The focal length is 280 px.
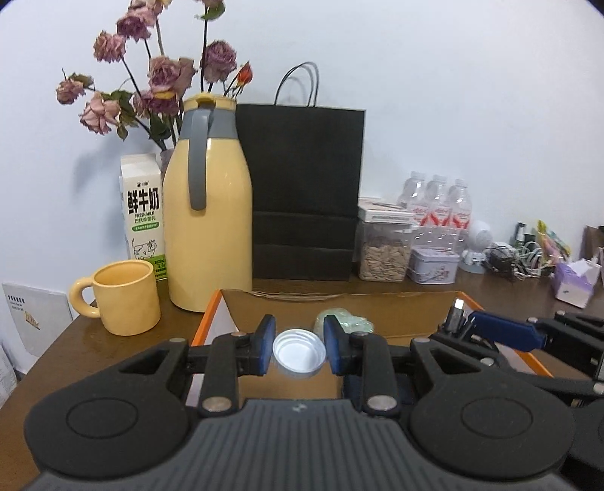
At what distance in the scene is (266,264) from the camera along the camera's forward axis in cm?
53.5

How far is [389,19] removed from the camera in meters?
0.478

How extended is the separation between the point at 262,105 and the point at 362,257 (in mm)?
344

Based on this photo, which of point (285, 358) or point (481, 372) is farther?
point (285, 358)

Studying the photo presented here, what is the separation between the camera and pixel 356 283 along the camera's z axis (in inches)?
21.44

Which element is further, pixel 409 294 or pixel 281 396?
pixel 409 294

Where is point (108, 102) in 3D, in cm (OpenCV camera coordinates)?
(-30.8, -24.0, 32.6)

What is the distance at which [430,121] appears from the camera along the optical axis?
1.873ft

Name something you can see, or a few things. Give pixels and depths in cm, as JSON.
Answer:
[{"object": "small white bottle cap", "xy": [298, 353], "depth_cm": 12.6}, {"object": "open cardboard box", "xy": [339, 302], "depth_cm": 34.2}, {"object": "brown bench", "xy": [113, 340], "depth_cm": 30.5}]

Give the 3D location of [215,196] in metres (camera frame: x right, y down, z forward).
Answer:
(-0.110, -0.073, 0.351)

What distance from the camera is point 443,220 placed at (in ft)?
1.960

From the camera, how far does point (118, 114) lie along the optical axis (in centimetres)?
35.9

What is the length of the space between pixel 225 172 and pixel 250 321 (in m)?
0.197

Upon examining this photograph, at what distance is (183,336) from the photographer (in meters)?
0.340

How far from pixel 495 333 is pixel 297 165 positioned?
1.391 ft

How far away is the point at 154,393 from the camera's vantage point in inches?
2.28

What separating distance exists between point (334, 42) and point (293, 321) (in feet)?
1.915

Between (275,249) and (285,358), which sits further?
(275,249)
